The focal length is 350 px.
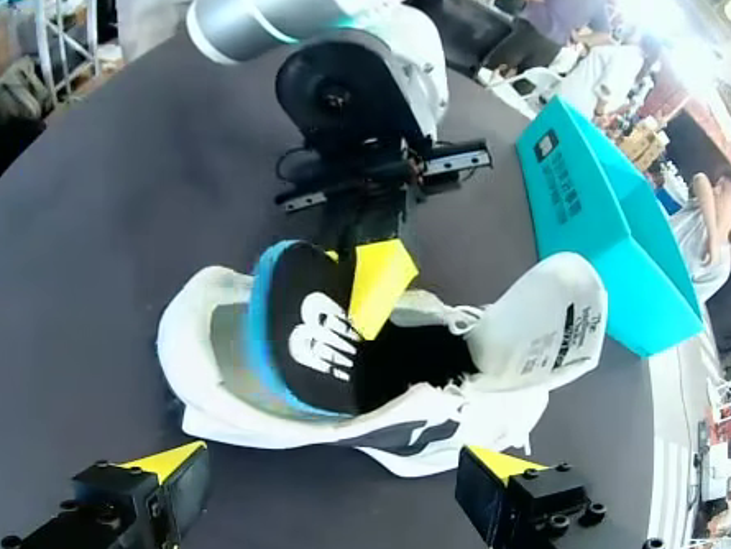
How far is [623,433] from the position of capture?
0.348m

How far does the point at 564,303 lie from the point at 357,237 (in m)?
0.102

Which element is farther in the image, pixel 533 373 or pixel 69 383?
pixel 69 383

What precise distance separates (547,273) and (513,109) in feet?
2.492

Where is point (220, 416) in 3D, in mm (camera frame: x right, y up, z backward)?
(-65, -63, -137)

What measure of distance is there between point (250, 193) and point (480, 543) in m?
0.374

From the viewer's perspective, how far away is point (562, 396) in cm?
32.7

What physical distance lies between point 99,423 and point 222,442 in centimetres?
8.9

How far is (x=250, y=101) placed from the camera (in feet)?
1.244

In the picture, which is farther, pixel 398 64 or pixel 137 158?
pixel 137 158

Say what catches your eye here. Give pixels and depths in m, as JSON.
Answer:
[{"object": "insole", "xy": [304, 350], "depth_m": 0.112}, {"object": "shoe", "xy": [232, 388], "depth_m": 0.133}]

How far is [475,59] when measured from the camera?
1.495 metres

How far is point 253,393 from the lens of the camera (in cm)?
13.7

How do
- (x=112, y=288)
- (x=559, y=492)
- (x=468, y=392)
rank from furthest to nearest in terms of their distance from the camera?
1. (x=112, y=288)
2. (x=468, y=392)
3. (x=559, y=492)

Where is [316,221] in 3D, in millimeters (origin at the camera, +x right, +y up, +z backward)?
(-44, 49, -311)

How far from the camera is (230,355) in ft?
0.435

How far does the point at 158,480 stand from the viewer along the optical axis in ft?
0.207

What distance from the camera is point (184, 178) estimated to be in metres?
0.286
